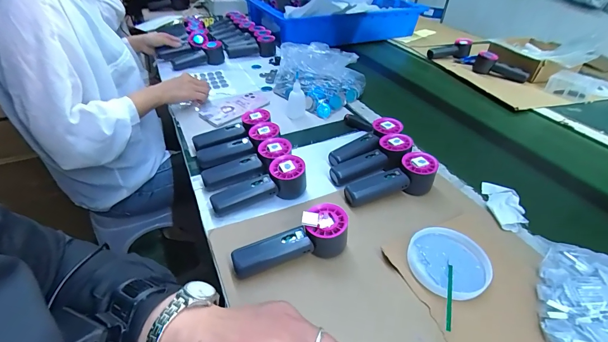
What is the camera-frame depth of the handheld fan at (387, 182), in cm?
52.1
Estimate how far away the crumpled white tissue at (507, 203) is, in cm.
51.0
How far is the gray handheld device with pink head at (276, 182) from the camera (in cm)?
49.6
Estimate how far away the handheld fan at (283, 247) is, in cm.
41.2
